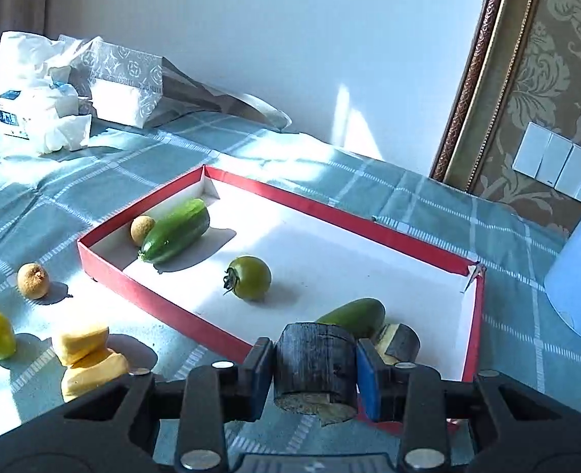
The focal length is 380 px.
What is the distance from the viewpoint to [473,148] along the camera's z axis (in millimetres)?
571

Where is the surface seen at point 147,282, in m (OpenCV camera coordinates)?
(-0.118, 0.036, 0.298)

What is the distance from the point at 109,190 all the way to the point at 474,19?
0.617m

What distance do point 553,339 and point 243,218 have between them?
0.348 m

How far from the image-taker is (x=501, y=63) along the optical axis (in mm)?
486

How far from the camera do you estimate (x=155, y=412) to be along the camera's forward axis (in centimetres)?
8.1

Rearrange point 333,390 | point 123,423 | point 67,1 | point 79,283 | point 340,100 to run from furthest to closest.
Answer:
point 67,1 → point 340,100 → point 79,283 → point 333,390 → point 123,423

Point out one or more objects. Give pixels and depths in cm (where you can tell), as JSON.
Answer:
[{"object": "red-rimmed box", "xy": [164, 296]}, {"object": "cucumber", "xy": [175, 230], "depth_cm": 31.7}, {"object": "dark eggplant chunk", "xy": [316, 368], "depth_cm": 12.4}, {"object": "brown round fruit", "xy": [32, 278], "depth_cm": 25.3}, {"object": "small brown fruit", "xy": [142, 229], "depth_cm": 31.9}, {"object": "green tomato", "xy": [249, 277], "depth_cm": 28.3}]

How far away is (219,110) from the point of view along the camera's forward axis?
2.274 ft

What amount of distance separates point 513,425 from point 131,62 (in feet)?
2.050

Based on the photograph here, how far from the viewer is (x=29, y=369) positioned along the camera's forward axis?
0.210m

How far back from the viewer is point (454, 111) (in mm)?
551

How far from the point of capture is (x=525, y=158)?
0.539 metres

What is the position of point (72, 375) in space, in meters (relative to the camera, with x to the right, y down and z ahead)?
(-0.134, 0.082, 0.194)

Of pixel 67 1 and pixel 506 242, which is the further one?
pixel 67 1

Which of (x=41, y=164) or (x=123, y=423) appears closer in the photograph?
(x=123, y=423)

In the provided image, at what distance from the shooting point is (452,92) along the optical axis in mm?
612

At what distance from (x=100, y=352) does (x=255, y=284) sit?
0.405ft
